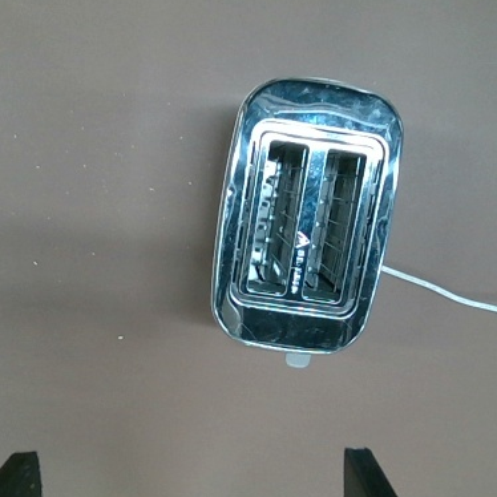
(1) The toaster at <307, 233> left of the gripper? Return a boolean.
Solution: False
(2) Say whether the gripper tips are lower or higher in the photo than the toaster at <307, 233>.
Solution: Lower.
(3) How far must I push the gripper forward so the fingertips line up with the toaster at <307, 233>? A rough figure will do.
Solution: Approximately 12 inches.
